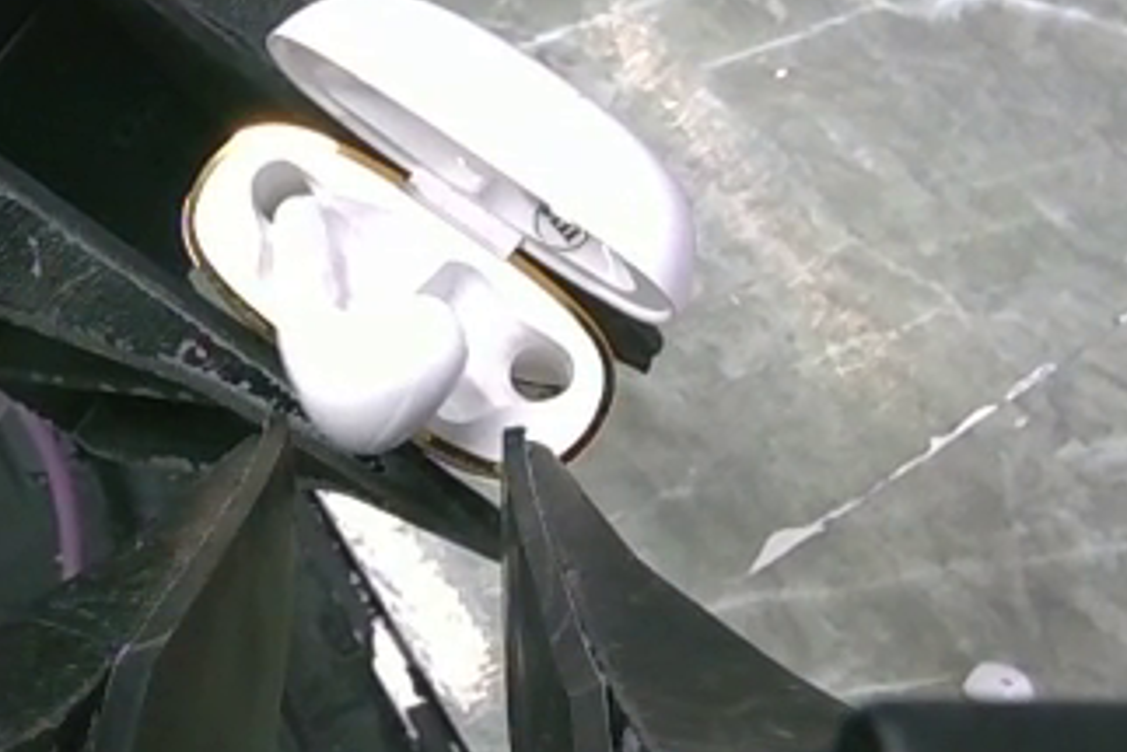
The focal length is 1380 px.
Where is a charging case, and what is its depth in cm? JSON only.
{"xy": [495, 187], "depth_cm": 15.1}
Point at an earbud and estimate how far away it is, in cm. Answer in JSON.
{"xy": [369, 369], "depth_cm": 14.1}
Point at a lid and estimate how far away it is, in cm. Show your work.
Pixel: (432, 89)
Endpoints: (312, 7), (690, 266)
Apparent span = √((690 − 312)² + (266 − 7)²) = 458 px
Actual span ≈ 4.9 cm
Distance from the camera = focal length × actual span ÷ apparent span = 1380 × 4.9 ÷ 458 = 14.8 cm
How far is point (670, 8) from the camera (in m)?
0.47
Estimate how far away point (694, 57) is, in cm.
46.0
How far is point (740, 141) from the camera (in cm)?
44.9
